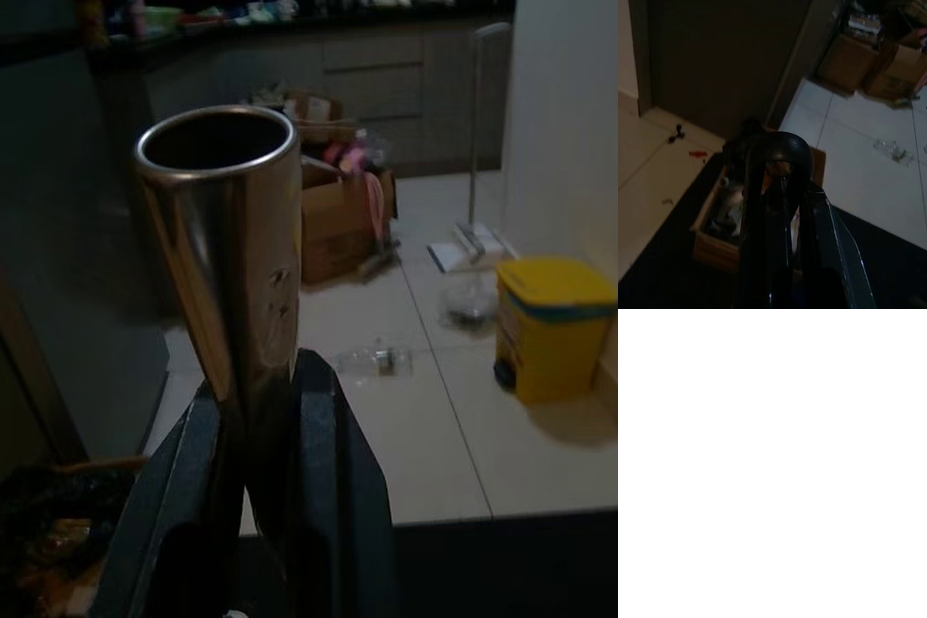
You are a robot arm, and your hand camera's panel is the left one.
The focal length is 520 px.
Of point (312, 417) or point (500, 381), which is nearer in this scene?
point (312, 417)

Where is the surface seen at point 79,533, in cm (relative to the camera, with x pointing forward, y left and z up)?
(75.5, 33.0, -32.3)

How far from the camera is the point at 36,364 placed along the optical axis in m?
0.839

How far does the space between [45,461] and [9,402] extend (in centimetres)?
13.7

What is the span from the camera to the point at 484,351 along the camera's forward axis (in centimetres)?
137.2

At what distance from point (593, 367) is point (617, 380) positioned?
62 mm

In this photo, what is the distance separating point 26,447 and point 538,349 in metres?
1.026

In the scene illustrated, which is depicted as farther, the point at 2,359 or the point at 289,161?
the point at 2,359

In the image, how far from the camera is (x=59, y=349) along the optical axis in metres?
0.875

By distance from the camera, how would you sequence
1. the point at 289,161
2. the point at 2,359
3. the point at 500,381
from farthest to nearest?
the point at 500,381 > the point at 2,359 > the point at 289,161

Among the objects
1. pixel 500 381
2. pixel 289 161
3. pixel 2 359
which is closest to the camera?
pixel 289 161

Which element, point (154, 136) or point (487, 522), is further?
point (487, 522)

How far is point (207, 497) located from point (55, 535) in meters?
0.811

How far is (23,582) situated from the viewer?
72.6cm

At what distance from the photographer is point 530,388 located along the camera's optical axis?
3.840 feet

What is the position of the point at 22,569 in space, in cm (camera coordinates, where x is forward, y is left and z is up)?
(72.3, 39.2, -35.7)

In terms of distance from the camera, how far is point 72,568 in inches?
29.81

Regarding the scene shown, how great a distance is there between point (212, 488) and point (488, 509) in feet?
3.372

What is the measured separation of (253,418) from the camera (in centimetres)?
7.0

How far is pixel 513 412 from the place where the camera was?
1178mm

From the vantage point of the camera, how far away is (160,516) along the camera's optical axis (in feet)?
0.223

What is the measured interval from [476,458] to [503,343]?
307mm

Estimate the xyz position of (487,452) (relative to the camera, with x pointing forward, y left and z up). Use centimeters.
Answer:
(108.5, -37.7, -30.2)
